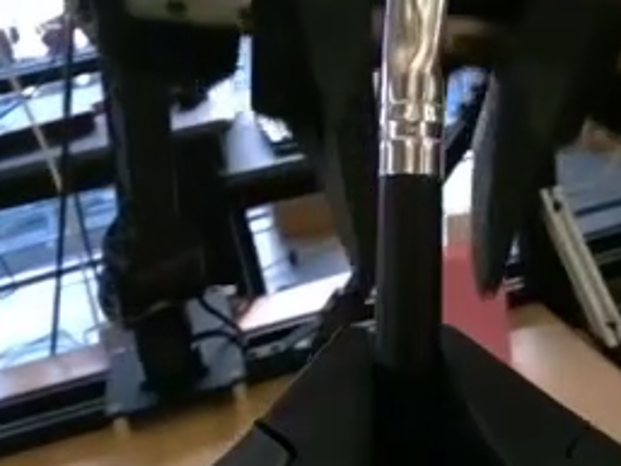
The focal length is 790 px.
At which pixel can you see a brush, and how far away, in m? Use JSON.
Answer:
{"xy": [411, 146], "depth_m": 0.091}

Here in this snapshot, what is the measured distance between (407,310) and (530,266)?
0.688 meters

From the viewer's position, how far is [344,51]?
191 millimetres

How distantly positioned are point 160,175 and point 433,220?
0.524 metres

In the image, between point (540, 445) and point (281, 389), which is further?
point (281, 389)

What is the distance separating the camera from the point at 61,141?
109.7cm

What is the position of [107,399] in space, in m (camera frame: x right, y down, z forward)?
(-0.181, 0.148, 0.700)

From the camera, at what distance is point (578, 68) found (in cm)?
19.4

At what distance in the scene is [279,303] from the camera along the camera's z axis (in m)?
0.825

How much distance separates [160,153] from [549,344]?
373 mm

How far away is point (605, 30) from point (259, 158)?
98.5 centimetres

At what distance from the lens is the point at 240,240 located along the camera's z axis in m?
1.195

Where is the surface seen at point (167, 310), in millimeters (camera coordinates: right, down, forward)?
(-124, 67, 682)

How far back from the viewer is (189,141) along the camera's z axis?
1.105m

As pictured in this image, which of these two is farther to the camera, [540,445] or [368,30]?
[368,30]

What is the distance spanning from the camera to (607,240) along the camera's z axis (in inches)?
31.42

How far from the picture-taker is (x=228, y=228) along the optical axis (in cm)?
115.3
